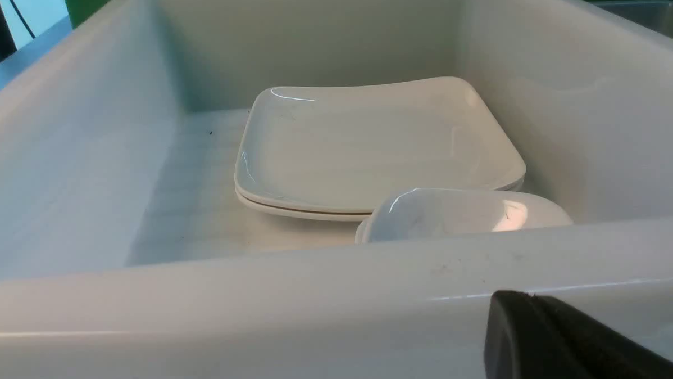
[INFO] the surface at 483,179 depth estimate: 41.3 centimeters
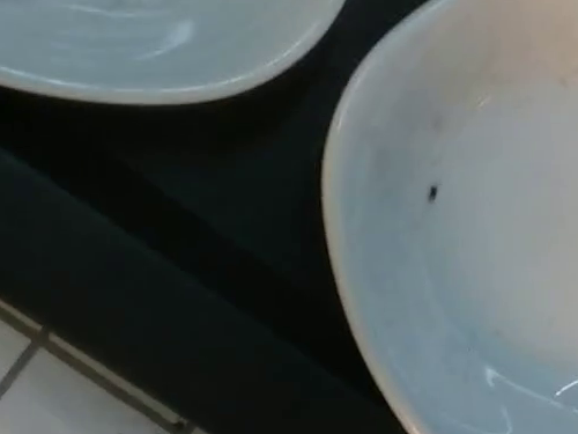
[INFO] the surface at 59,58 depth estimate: 21.4 centimeters
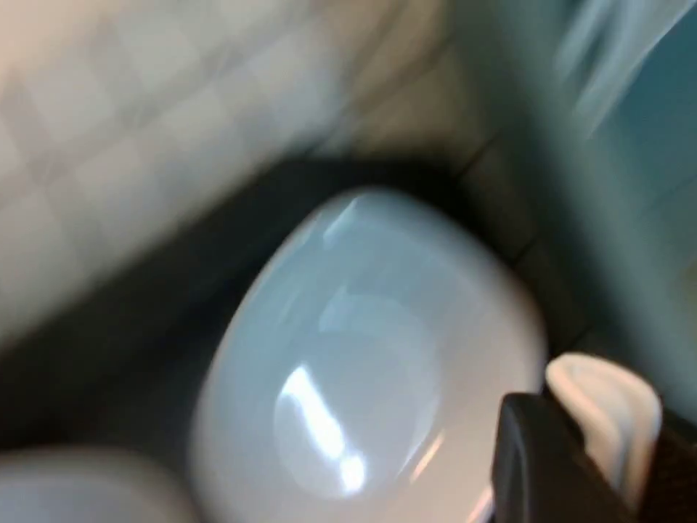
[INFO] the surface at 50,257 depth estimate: 25.2 centimeters
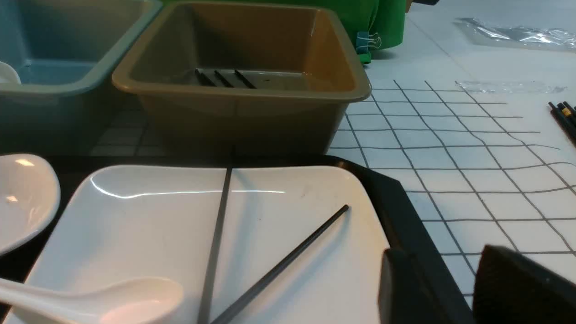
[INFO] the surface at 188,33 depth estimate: 58.1 centimeters
